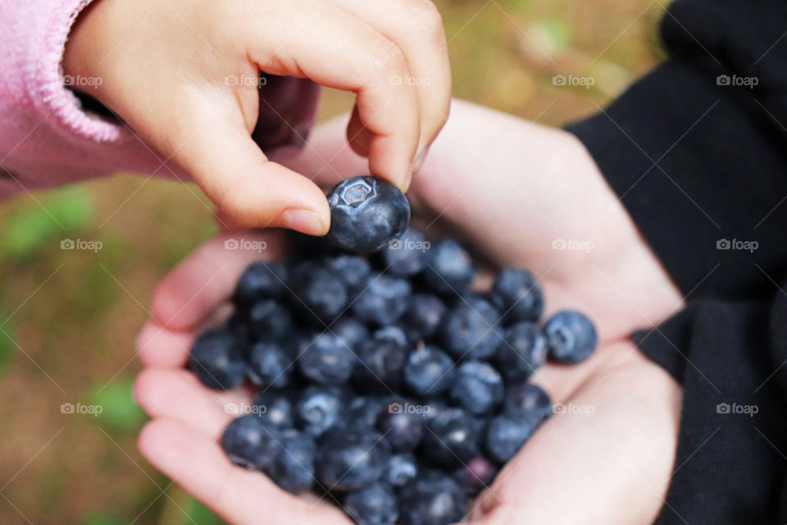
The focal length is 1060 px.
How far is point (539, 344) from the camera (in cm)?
29.2
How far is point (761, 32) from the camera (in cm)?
29.9
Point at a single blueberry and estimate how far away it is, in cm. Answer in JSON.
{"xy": [366, 213], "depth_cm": 22.3}
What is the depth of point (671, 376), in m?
0.27
